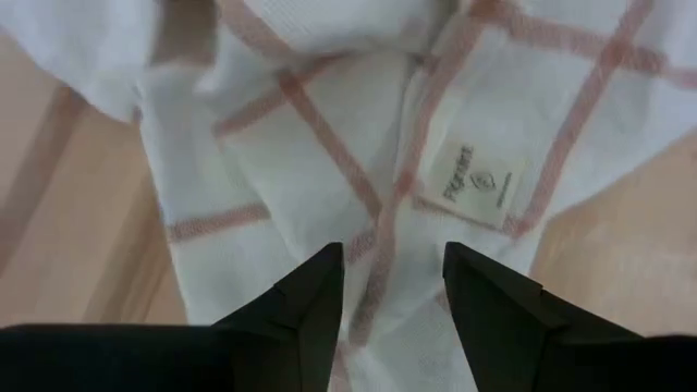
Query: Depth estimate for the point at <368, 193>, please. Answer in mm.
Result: Approx. 122 millimetres.
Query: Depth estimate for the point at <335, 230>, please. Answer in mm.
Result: Approx. 121 millimetres.
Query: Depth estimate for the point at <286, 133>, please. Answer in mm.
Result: Approx. 123 millimetres.
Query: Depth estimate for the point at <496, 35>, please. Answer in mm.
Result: Approx. 113 millimetres.
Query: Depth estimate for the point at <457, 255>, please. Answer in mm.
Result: Approx. 92 millimetres.
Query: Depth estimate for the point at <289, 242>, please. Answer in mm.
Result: Approx. 122 millimetres.
